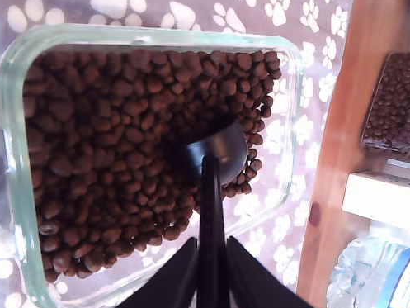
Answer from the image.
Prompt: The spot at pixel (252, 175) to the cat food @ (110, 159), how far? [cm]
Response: About 12cm.

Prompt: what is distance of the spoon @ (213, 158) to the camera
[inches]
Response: About 7in.

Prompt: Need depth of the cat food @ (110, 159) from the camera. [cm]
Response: About 18cm.

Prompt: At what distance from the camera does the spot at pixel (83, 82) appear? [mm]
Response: About 159mm.

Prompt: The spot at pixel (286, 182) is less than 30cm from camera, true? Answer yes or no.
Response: No.

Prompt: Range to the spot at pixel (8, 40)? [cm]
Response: About 17cm.

